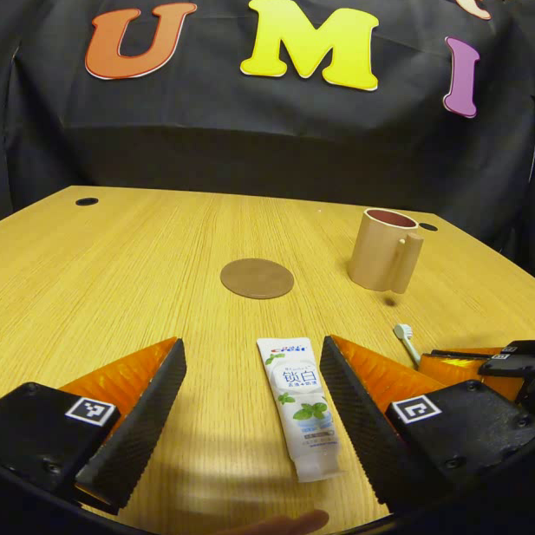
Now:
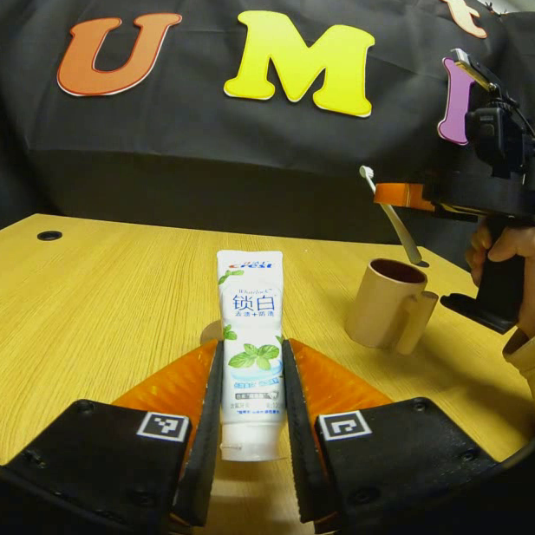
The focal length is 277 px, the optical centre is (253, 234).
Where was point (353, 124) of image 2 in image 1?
[361, 97]
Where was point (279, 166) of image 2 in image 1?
[294, 136]
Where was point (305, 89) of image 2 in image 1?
[315, 66]
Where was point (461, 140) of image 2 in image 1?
[468, 112]
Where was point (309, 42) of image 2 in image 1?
[316, 25]
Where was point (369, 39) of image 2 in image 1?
[373, 20]
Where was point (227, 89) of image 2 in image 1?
[244, 68]
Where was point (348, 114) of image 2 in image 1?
[356, 88]
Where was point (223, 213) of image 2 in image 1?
[244, 179]
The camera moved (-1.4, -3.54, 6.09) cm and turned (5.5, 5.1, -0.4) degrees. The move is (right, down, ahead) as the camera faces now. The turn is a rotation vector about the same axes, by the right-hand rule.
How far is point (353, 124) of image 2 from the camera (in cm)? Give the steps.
In image 1: (361, 97)
Lens distortion: too large to triangulate
Estimated depth ≈ 55.5 cm
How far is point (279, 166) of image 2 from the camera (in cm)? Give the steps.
In image 1: (294, 136)
Lens distortion: too large to triangulate
Estimated depth ≈ 56.4 cm
